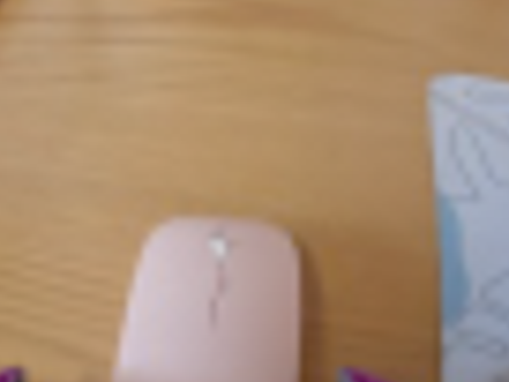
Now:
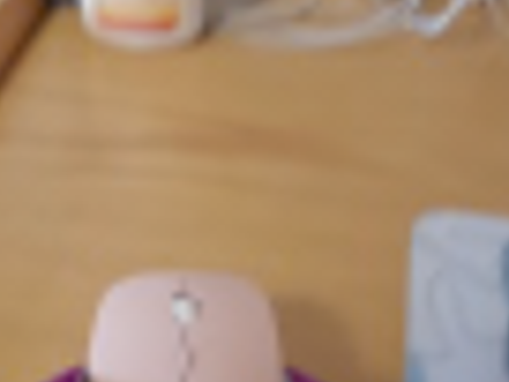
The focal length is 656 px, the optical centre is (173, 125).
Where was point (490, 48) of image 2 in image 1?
out of view
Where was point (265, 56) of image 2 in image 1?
out of view
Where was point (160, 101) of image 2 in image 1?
out of view
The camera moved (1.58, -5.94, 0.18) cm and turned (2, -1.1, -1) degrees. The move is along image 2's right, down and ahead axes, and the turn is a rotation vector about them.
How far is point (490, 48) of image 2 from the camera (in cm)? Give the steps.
Same point in image 1: out of view, so can't triangulate
Depth by eye ≈ 44.1 cm
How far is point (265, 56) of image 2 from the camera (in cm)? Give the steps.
Same point in image 1: out of view, so can't triangulate
Depth by eye ≈ 44.0 cm
